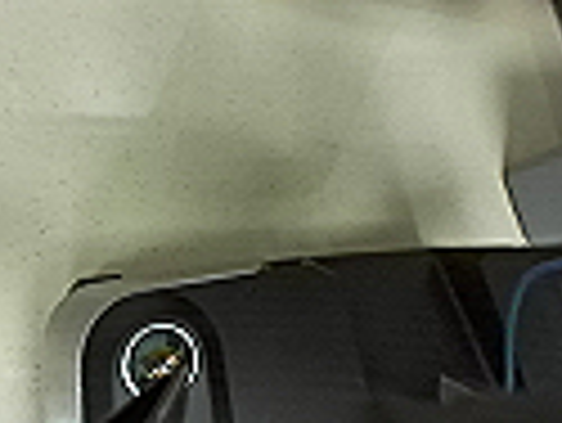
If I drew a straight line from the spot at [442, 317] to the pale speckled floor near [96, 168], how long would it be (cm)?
49 cm

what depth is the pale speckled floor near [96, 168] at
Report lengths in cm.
58 cm

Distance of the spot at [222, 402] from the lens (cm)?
29 cm

